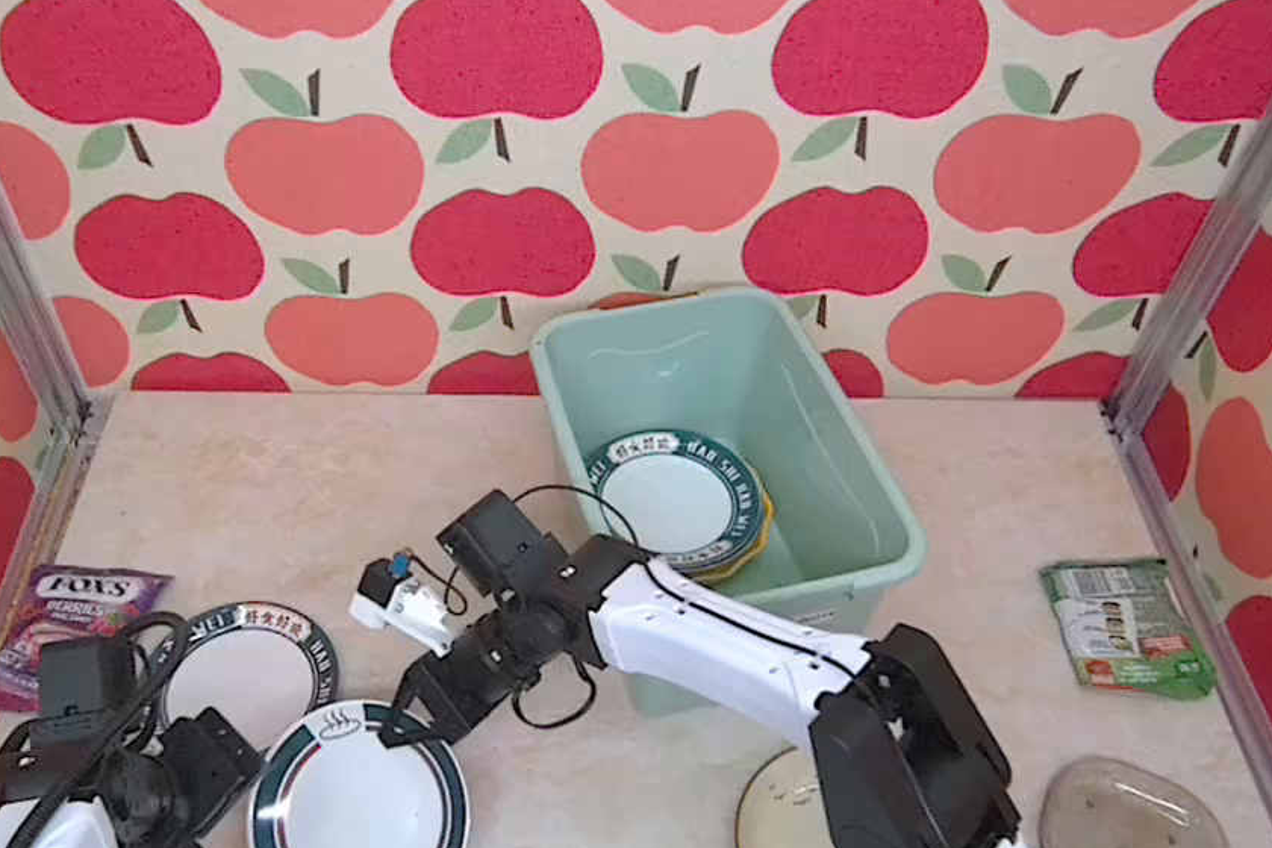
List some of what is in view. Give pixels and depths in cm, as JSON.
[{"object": "green snack packet", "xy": [1124, 626], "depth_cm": 103.5}]
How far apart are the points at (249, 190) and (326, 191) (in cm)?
7.3
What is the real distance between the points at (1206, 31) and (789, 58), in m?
0.352
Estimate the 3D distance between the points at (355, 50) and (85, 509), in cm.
54.2
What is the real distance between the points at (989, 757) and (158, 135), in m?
0.876
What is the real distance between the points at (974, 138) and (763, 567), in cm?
44.4
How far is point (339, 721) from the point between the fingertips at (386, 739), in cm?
4.1
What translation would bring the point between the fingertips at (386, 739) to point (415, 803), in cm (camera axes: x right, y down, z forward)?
2.6, 4.5, -2.3
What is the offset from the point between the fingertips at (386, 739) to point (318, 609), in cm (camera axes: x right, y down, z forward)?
-8.8, -9.0, 16.8
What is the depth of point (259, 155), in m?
1.040
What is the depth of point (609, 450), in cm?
115.1
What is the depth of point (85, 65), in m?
0.973
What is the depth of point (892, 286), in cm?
116.5
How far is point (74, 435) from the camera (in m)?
1.251
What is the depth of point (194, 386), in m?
1.247
